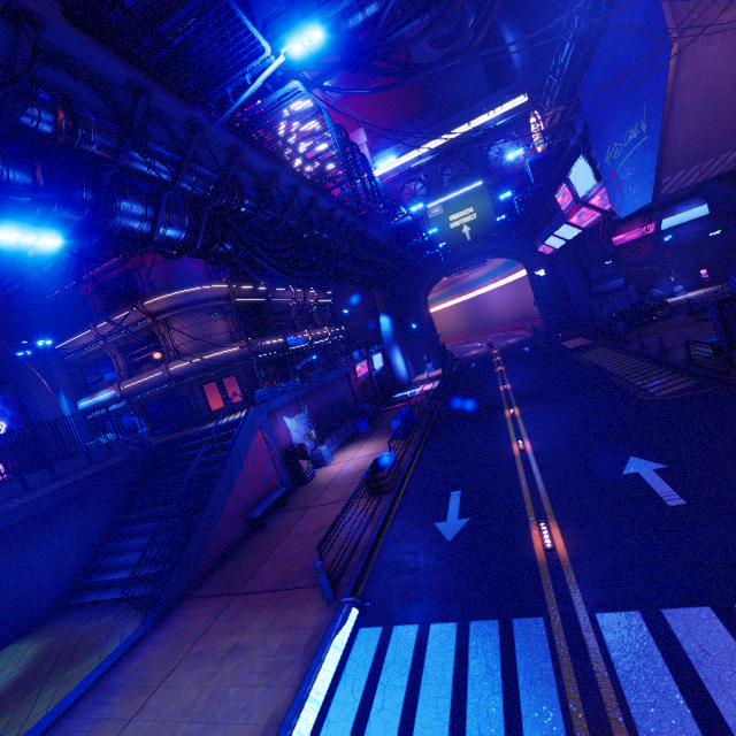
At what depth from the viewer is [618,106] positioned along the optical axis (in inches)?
539

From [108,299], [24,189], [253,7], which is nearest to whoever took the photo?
[24,189]

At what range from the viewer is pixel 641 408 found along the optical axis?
14711 millimetres

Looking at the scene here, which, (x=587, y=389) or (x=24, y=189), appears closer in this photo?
(x=24, y=189)

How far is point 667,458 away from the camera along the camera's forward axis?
10773 millimetres

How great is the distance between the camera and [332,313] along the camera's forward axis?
46.7 meters

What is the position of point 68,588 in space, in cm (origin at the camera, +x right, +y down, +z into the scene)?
(-1180, 867, 1449)

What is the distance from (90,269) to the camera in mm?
24516

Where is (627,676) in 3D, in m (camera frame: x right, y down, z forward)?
(3.93, 4.68, 5.57)

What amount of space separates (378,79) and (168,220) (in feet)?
179

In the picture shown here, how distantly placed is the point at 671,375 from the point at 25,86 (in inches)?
915

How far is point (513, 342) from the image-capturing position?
156 ft

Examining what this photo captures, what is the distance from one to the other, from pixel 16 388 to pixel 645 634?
27.8 metres

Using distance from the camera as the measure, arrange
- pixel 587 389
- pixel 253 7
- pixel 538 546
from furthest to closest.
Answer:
pixel 587 389 > pixel 253 7 > pixel 538 546

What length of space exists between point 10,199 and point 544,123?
48.0 meters

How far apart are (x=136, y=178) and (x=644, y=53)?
1521 cm

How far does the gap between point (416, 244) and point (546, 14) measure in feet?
146

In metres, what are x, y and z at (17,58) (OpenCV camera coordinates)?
(-5.27, -4.66, 5.54)

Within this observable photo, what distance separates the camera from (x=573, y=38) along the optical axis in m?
27.2

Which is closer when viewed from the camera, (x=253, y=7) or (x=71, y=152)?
(x=71, y=152)

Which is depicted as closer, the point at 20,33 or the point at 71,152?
the point at 20,33

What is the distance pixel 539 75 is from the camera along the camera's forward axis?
40.4 metres

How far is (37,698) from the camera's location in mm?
9273
